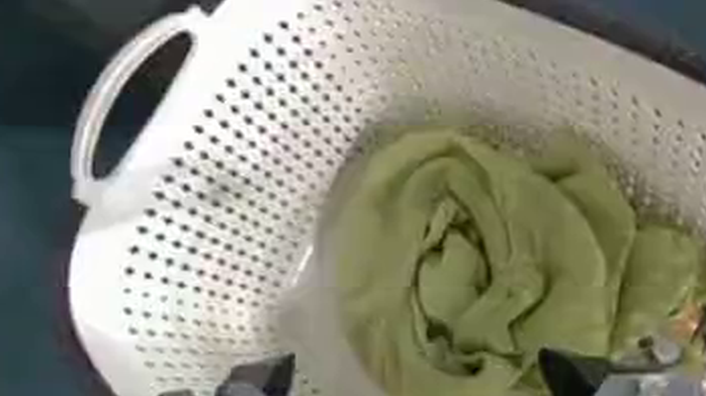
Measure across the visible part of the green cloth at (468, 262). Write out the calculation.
Physical size: about 25.7 cm
Edges: (340, 305), (631, 208)
Size in the image = sqrt((631 - 340)^2 + (305 - 208)^2) = 307 px
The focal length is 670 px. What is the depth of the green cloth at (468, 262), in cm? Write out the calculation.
Depth = focal length * physical size / size in the image = 670 * 25.7 / 307 = 56.1 cm
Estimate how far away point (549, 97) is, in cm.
45.5
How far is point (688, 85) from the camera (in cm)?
33.5
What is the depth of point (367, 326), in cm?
56.9
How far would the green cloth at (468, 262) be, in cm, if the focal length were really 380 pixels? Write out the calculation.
Depth = focal length * physical size / size in the image = 380 * 25.7 / 307 = 31.8 cm
